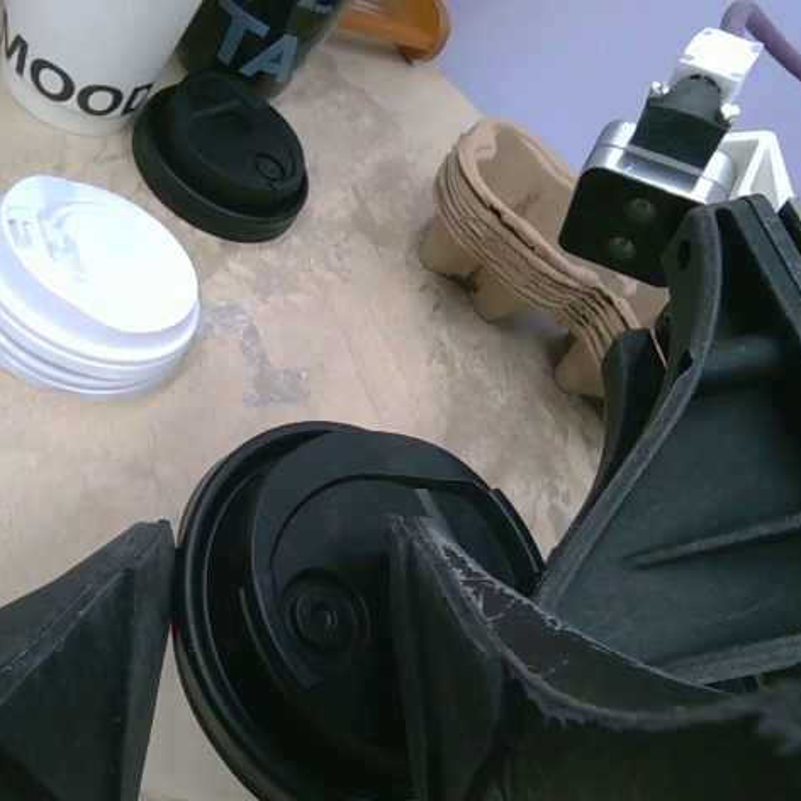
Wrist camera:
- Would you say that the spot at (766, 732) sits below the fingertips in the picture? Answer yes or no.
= Yes
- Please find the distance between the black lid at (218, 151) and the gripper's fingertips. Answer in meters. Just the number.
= 0.241
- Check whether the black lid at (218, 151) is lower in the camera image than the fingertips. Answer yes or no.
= No
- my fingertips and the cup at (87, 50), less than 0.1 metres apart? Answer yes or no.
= No
